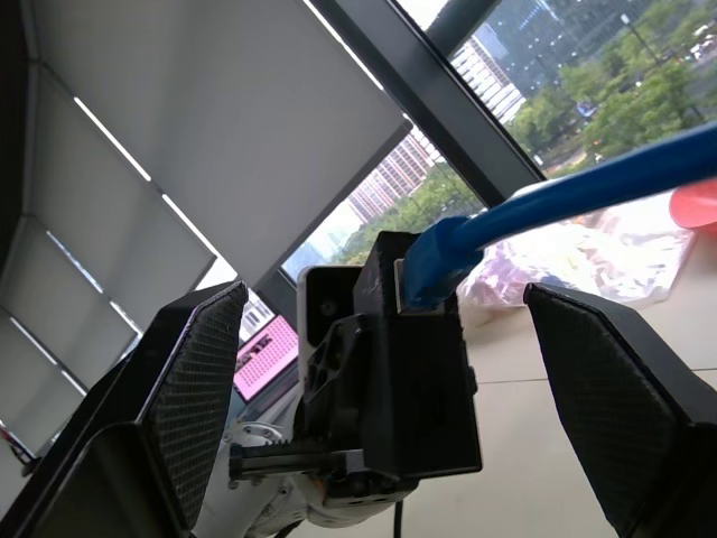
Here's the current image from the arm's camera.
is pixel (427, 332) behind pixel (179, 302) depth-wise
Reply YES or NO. YES
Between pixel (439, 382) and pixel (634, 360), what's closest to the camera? pixel (634, 360)
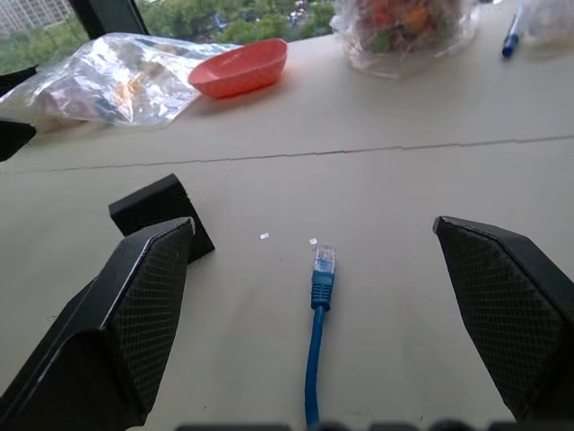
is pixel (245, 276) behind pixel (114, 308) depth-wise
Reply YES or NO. YES
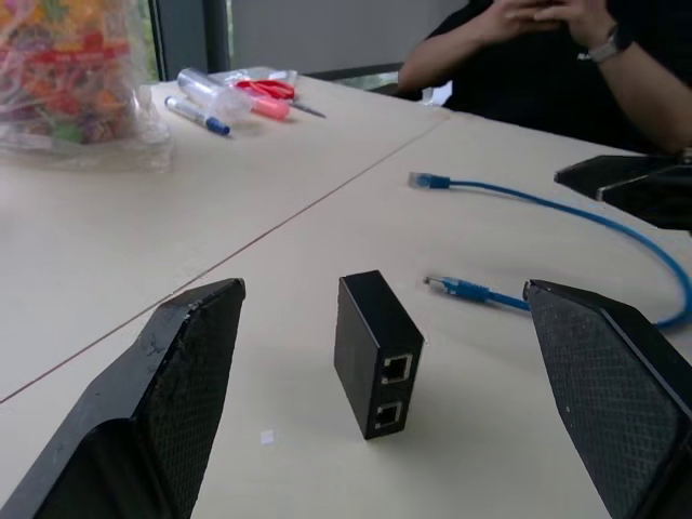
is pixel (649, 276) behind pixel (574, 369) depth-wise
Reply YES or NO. YES
